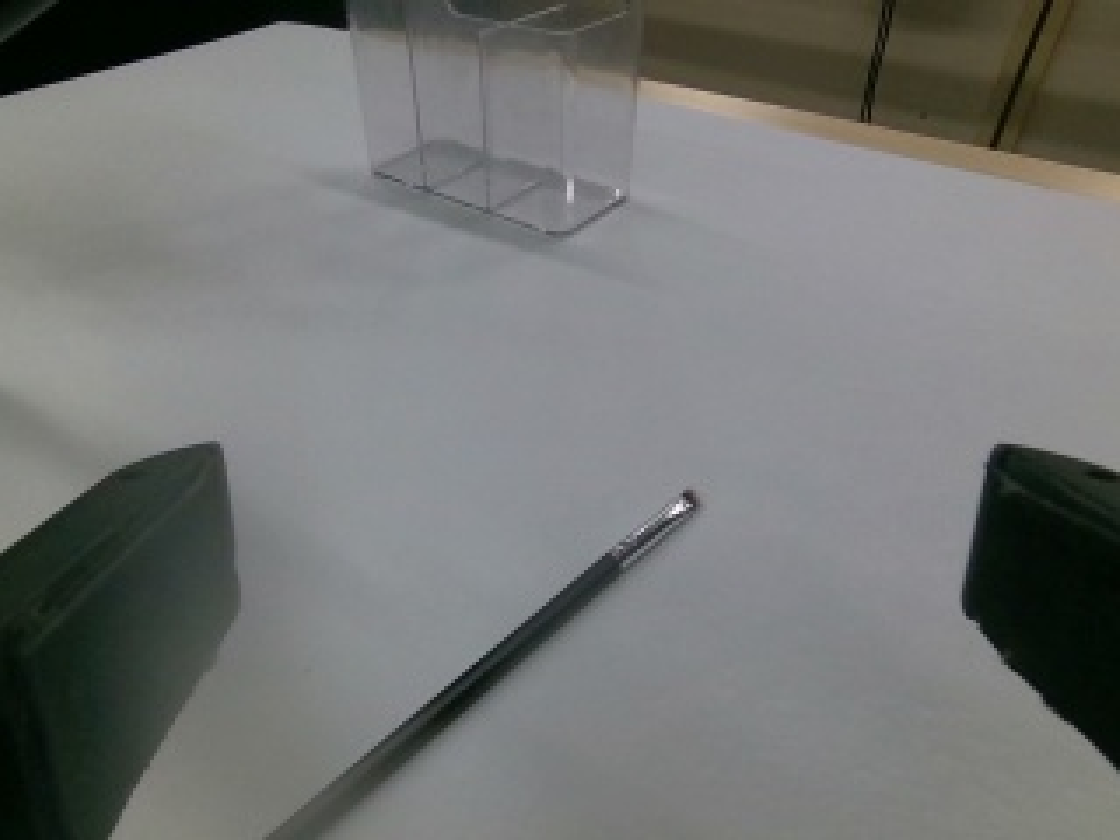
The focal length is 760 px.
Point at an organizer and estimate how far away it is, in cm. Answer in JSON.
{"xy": [491, 78], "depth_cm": 31.2}
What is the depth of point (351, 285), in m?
0.309
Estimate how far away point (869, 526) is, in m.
0.207
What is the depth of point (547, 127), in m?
0.309
